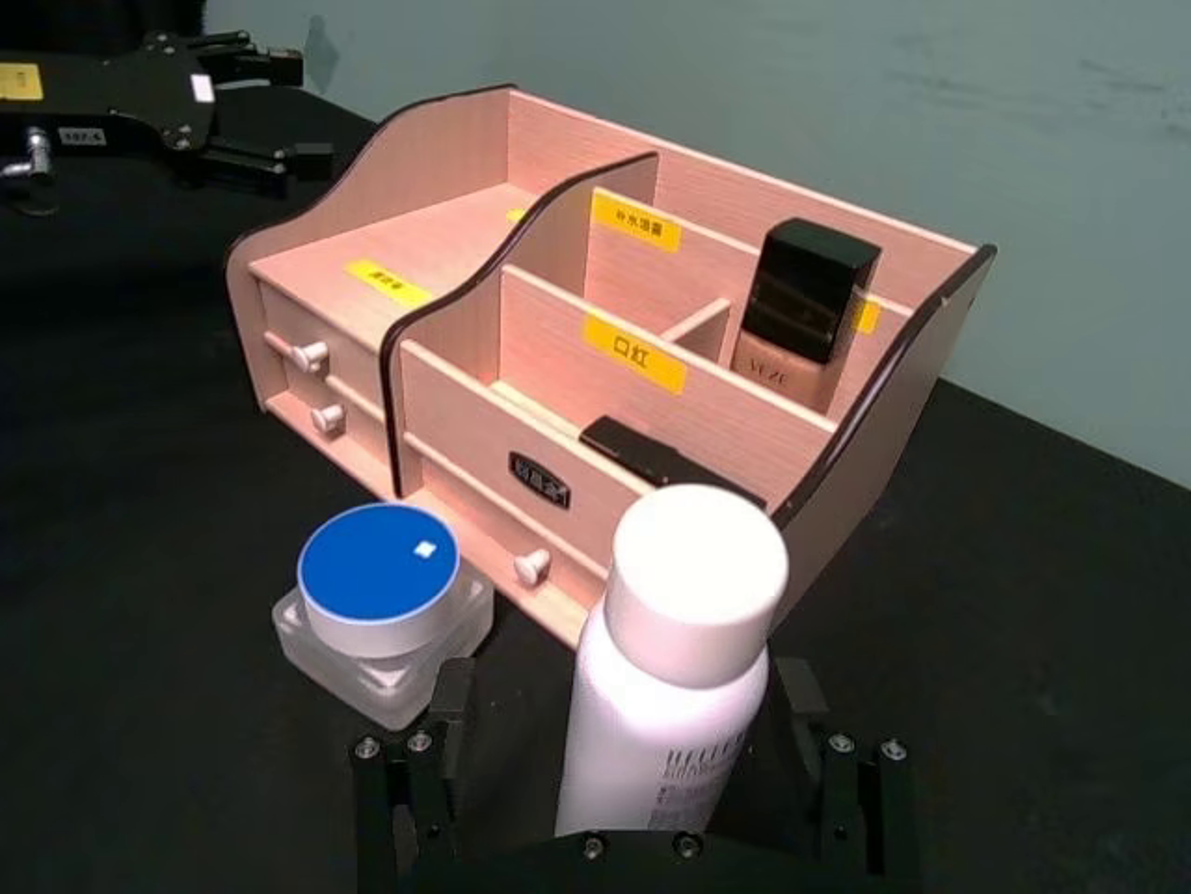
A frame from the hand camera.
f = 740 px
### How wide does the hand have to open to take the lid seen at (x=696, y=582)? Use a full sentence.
To fit around the lid seen at (x=696, y=582), the fingers should spread 3.1 cm.

